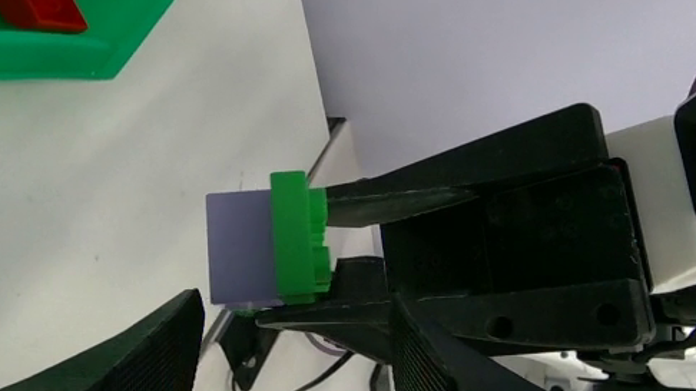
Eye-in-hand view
1. Test item: indicate whether the lavender brick at x=238, y=245 is located left or right of the gripper.
left
2. remaining TCP advance to the lavender brick at x=238, y=245?
around 11 mm
